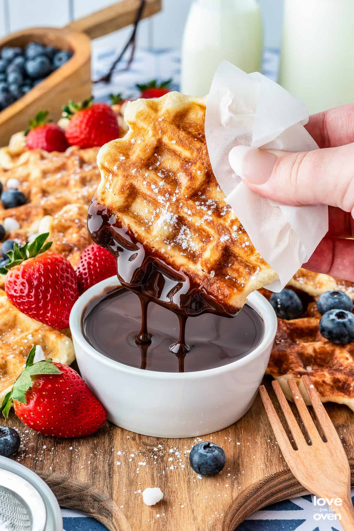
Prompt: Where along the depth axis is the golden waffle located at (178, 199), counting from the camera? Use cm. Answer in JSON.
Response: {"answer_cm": 38.1}

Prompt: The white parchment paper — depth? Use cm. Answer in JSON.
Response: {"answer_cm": 35.3}

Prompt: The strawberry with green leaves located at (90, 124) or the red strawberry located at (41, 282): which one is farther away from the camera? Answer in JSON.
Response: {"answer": "strawberry with green leaves"}

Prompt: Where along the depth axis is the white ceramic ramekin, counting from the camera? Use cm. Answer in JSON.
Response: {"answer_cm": 38.3}

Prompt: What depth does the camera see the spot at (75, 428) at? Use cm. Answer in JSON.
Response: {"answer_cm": 39.1}

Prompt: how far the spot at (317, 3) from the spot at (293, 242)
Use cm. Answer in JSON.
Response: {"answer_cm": 30.5}

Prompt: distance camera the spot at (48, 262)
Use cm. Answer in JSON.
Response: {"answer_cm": 42.1}

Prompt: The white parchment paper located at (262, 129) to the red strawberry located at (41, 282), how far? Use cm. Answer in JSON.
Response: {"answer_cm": 13.2}

